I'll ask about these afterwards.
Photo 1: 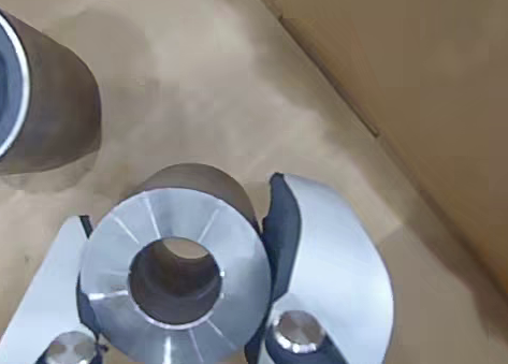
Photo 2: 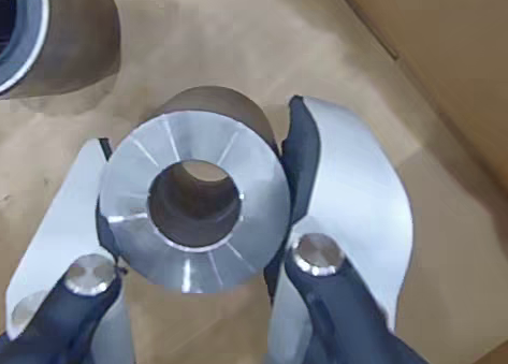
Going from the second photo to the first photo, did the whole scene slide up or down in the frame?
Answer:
down
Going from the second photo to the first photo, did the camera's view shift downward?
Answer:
no
